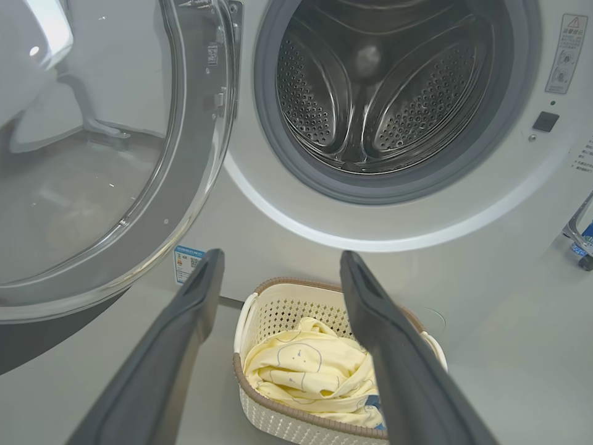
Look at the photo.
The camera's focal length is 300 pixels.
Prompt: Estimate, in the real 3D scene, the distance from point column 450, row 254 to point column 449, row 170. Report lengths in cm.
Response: About 13.4 cm.

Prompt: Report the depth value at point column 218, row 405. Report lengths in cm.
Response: It's about 46.7 cm away.

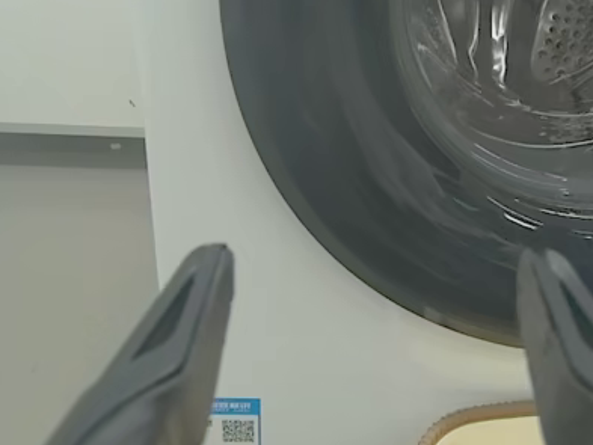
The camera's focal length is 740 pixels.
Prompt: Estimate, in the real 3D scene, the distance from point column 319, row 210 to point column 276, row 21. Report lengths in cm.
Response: About 11.9 cm.

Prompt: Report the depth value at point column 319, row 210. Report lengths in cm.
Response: It's about 46.0 cm away.

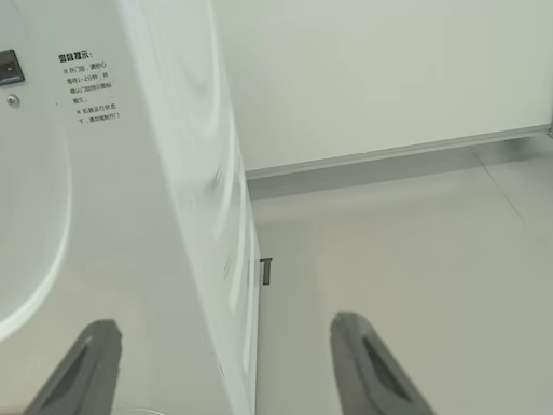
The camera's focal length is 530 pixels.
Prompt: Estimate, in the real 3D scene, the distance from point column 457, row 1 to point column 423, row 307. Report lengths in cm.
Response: About 53.3 cm.

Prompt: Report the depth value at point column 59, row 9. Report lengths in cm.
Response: It's about 34.0 cm away.

